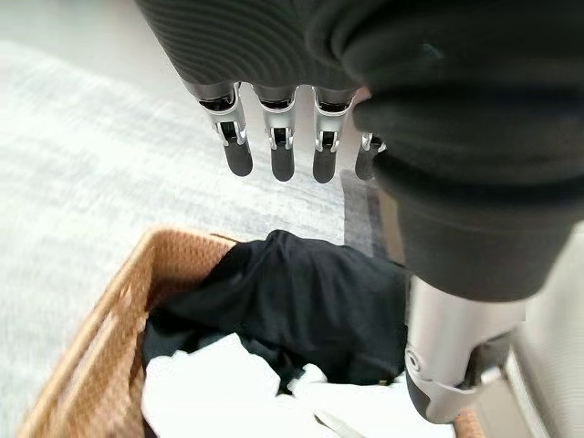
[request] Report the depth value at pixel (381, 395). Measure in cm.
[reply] Roughly 29.5 centimeters
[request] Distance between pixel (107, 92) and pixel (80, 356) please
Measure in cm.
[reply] Roughly 93.3 centimeters
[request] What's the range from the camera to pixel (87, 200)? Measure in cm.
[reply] Roughly 58.0 centimeters
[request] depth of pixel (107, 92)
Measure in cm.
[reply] Roughly 86.2 centimeters
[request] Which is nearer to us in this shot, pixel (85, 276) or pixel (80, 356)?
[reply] Pixel (80, 356)
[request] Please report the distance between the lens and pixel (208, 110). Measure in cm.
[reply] Roughly 12.8 centimeters
